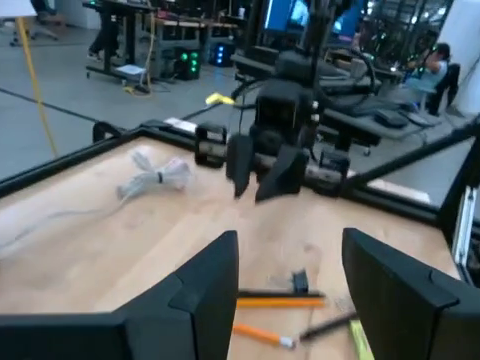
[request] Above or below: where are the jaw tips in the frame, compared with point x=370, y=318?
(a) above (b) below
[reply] a
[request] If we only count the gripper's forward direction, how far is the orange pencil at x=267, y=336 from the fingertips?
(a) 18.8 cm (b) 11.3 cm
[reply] a
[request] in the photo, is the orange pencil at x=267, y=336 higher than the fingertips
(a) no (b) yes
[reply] a
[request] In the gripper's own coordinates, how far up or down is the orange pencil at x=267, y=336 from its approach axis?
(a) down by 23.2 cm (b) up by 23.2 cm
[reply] a
